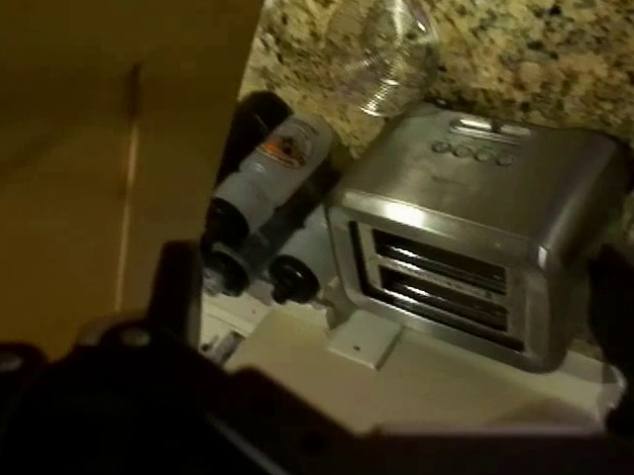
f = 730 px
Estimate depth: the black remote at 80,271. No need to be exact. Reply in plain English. I can't find the black remote in this picture.
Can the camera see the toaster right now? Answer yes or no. Yes
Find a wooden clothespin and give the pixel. This photo doesn't show any wooden clothespin.
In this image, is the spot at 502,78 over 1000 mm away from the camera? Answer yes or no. No
